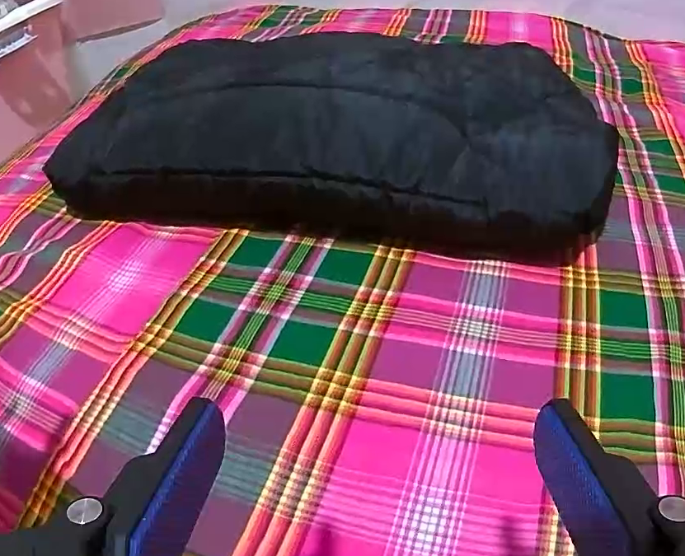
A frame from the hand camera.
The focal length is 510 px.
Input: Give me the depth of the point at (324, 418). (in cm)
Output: 27.6 cm
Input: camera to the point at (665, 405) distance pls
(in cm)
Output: 25.4 cm
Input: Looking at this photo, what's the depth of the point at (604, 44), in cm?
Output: 71.0 cm
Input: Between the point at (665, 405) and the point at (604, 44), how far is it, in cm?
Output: 70.2 cm
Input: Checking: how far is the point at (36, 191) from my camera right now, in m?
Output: 0.505 m
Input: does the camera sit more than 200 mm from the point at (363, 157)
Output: yep
